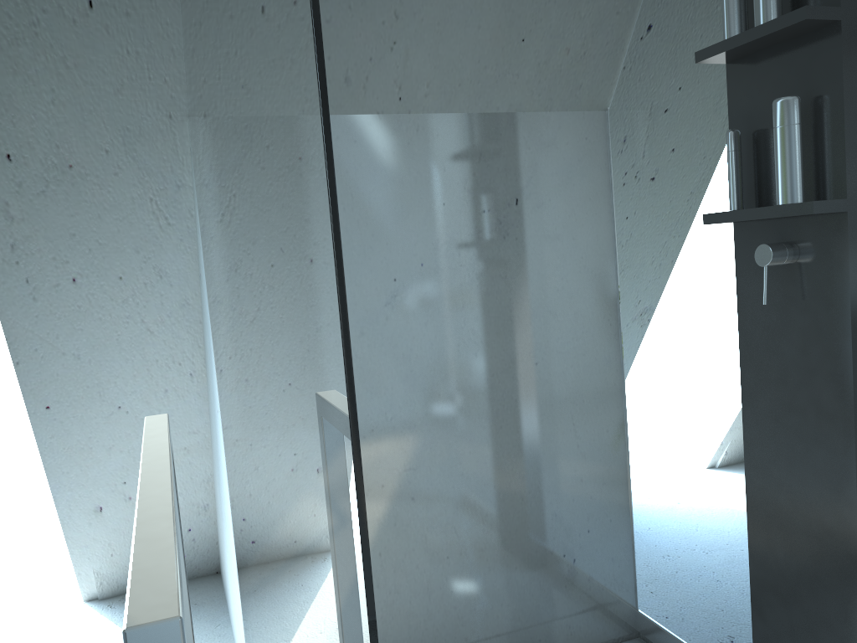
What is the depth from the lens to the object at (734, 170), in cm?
134.5
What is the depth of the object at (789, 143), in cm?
122.9
